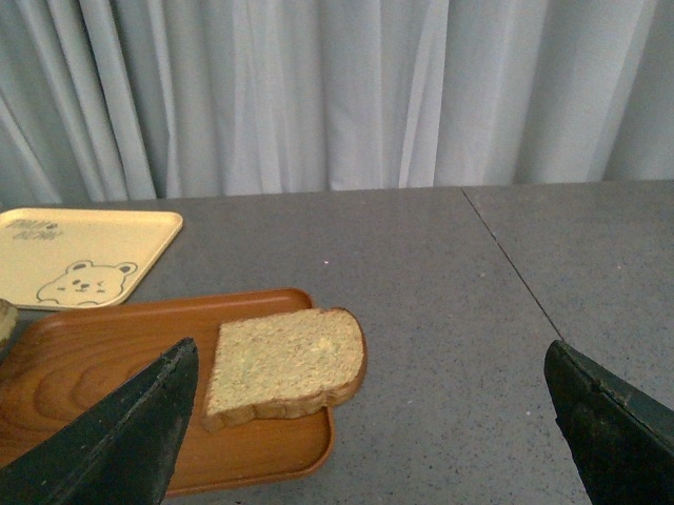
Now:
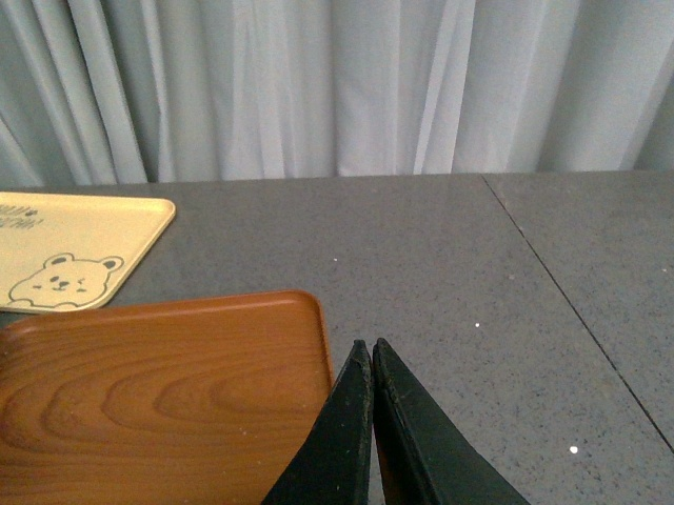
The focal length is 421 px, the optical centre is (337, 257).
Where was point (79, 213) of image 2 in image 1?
[95, 225]
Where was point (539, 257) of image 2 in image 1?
[509, 257]
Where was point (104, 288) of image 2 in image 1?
[121, 289]
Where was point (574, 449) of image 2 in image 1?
[528, 413]
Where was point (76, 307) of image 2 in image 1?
[96, 305]
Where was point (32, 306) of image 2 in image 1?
[57, 305]
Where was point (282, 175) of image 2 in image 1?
[279, 190]
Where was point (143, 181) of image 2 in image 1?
[152, 197]
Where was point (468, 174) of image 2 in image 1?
[448, 187]
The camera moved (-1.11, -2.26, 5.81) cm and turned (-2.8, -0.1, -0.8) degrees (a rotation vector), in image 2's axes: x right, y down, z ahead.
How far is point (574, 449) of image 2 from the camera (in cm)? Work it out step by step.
In image 1: (528, 413)
Lens distortion: small
With the camera's turn undone = (528, 413) rotated by (2.8, 0.1, 0.8) degrees = (524, 393)
Disparity in y = 393 − 449 = -56 px
Pixels from centre = 393 − 257 = 136 px
Depth = (focal length × move down − pixels from centre × move ahead) ÷ disparity = (421 × (-2.26) − 136 × 5.81) ÷ (-56) = (-951.46 − 790.16) ÷ (-56) = -1741.62 ÷ (-56) = 31.1 cm
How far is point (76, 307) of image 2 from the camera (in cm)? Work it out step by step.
In image 1: (96, 305)
Lens distortion: small
With the camera's turn undone = (96, 305) rotated by (2.8, 0.1, 0.8) degrees = (97, 281)
Disparity in y = 281 − 307 = -26 px
Pixels from centre = 281 − 257 = 24 px
Depth = (focal length × move down − pixels from centre × move ahead) ÷ disparity = (421 × (-2.26) − 24 × 5.81) ÷ (-26) = (-951.46 − 139.44) ÷ (-26) = -1090.9 ÷ (-26) = 42.0 cm
